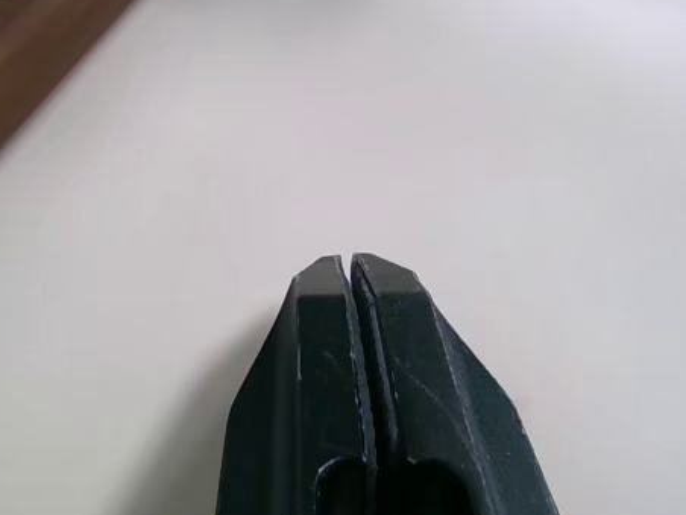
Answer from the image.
The range from the camera to the point at (37, 12) is 16.5 cm.
Comparing how far the point at (87, 2) and the point at (160, 415) are from the camera, the nearer is the point at (160, 415).
From where the picture was taken, the point at (78, 47) is about 18.2 cm away.
